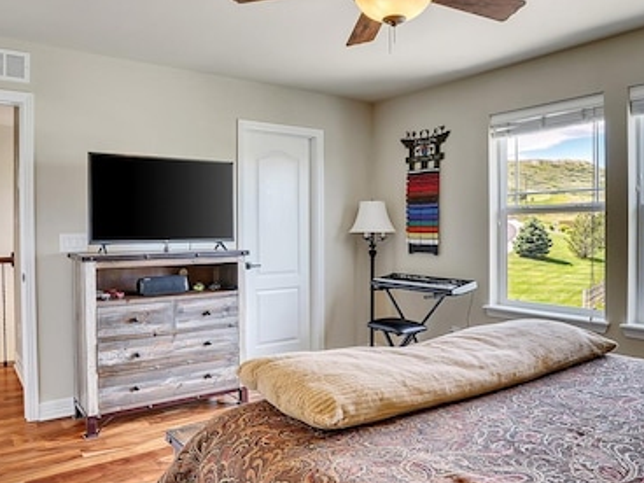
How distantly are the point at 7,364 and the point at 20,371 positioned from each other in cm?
84

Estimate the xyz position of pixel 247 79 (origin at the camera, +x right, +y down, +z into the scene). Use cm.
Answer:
(-59, -128, 425)

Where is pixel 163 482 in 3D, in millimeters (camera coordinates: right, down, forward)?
(-427, 648, 1479)

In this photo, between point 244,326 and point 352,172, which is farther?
point 352,172

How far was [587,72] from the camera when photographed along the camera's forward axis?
3399 mm

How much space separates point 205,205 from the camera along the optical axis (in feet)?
12.6

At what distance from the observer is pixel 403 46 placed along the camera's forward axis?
3.46 metres

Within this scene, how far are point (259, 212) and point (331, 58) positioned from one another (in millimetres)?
1394

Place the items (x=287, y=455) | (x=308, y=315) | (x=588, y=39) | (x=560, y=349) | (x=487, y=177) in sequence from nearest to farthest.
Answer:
1. (x=287, y=455)
2. (x=560, y=349)
3. (x=588, y=39)
4. (x=487, y=177)
5. (x=308, y=315)

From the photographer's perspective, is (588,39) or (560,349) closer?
(560,349)

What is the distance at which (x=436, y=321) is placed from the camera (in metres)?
4.41

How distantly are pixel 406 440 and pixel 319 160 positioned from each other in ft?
12.1

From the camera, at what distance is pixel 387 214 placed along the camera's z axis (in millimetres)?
4824

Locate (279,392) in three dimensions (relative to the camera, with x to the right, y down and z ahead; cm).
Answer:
(-11, 38, 136)

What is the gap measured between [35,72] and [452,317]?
3.42 metres

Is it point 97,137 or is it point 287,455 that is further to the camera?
point 97,137

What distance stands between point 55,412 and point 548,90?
390cm

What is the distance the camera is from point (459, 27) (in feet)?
10.2

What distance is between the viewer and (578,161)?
358 centimetres

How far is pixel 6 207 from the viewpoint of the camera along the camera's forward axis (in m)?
5.94

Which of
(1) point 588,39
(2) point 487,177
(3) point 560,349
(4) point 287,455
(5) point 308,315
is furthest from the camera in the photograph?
(5) point 308,315

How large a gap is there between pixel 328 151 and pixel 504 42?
6.03 feet

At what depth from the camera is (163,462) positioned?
9.48ft
